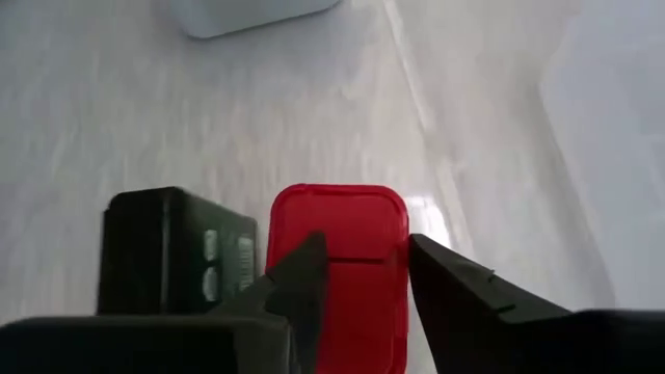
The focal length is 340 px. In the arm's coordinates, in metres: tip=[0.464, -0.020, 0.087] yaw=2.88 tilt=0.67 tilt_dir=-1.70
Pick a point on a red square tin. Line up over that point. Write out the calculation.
Red square tin: pixel (338, 259)
Going straight down, the gripper lands at: (370, 246)
Error right in the image ~ -0.010 m
Error up in the image ~ -0.005 m
Image right, in the arm's axes = (cos(yaw), sin(yaw)) = (cos(2.88), sin(2.88)) = (-0.966, 0.259)
Image up, in the arm's axes = (-sin(yaw), cos(yaw)) = (-0.259, -0.966)
Move = error right * image right + error up * image up = -0.010 * (-0.966, 0.259) + (-0.005) * (-0.259, -0.966) = (0.011, 0.002) m
New position = tip + move = (0.464, -0.020) + (0.011, 0.002) = (0.475, -0.018) m
Length of the move = sqrt(0.011**2 + 0.002**2) = 0.011 m
Lined up to begin with (within 0.02 m)? 0.011 < 0.02, so yes
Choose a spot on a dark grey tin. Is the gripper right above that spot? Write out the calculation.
Dark grey tin: pixel (170, 249)
Going straight down, the gripper lands at: (370, 246)
Error right in the image ~ -0.069 m
Error up in the image ~ -0.001 m
Image right, in the arm's axes = (cos(yaw), sin(yaw)) = (cos(2.88), sin(2.88)) = (-0.966, 0.259)
Image up, in the arm's axes = (-sin(yaw), cos(yaw)) = (-0.259, -0.966)
Move = error right * image right + error up * image up = -0.069 * (-0.966, 0.259) + (-0.001) * (-0.259, -0.966) = (0.067, -0.017) m
New position = tip + move = (0.464, -0.020) + (0.067, -0.017) = (0.531, -0.037) m
Length of the move = sqrt(0.067**2 + (-0.017)**2) = 0.069 m
Lined up (within 0.02 m)? 0.069 >= 0.02, so no
